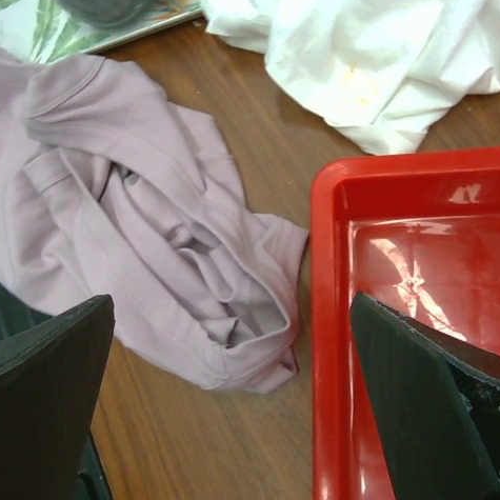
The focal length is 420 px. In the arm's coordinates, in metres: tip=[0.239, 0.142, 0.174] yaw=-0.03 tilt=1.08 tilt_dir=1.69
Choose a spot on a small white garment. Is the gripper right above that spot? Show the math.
Small white garment: pixel (379, 63)
Spot straight below the gripper: (279, 314)
Gap right in the image ≈ 0.070 m
Gap up in the image ≈ 0.174 m
Image right, in the arm's axes = (cos(yaw), sin(yaw)) = (cos(-0.03), sin(-0.03)) = (1.000, -0.030)
Image up, in the arm's axes = (-sin(yaw), cos(yaw)) = (0.030, 1.000)
Move = gap right · image right + gap up · image up = 0.070 · (1.000, -0.030) + 0.174 · (0.030, 1.000) = (0.075, 0.172) m
Goal = tip + move = (0.239, 0.142) + (0.075, 0.172) = (0.314, 0.314) m
Distance to move = √(0.075² + 0.172²) = 0.188 m
Lined up (within 0.02 m)? 0.188 ≥ 0.02, so no
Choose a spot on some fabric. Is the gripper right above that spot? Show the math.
Fabric: pixel (96, 186)
Spot straight below the gripper: (279, 314)
Gap right in the image ≈ -0.143 m
Gap up in the image ≈ 0.098 m
Image right, in the arm's axes = (cos(yaw), sin(yaw)) = (cos(-0.03), sin(-0.03)) = (1.000, -0.030)
Image up, in the arm's axes = (-sin(yaw), cos(yaw)) = (0.030, 1.000)
Move = gap right · image right + gap up · image up = -0.143 · (1.000, -0.030) + 0.098 · (0.030, 1.000) = (-0.140, 0.102) m
Goal = tip + move = (0.239, 0.142) + (-0.140, 0.102) = (0.099, 0.244) m
Distance to move = √((-0.140)² + 0.102²) = 0.173 m
Lined up (within 0.02 m)? 0.173 ≥ 0.02, so no
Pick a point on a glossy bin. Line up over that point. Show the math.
Glossy bin: pixel (450, 236)
Spot straight below the gripper: (279, 314)
Gap right in the image ≈ 0.109 m
Gap up in the image ≈ 0.052 m
Image right, in the arm's axes = (cos(yaw), sin(yaw)) = (cos(-0.03), sin(-0.03)) = (1.000, -0.030)
Image up, in the arm's axes = (-sin(yaw), cos(yaw)) = (0.030, 1.000)
Move = gap right · image right + gap up · image up = 0.109 · (1.000, -0.030) + 0.052 · (0.030, 1.000) = (0.111, 0.049) m
Goal = tip + move = (0.239, 0.142) + (0.111, 0.049) = (0.350, 0.191) m
Distance to move = √(0.111² + 0.049²) = 0.121 m
Lined up to begin with (within 0.02 m)? 0.121 ≥ 0.02, so no
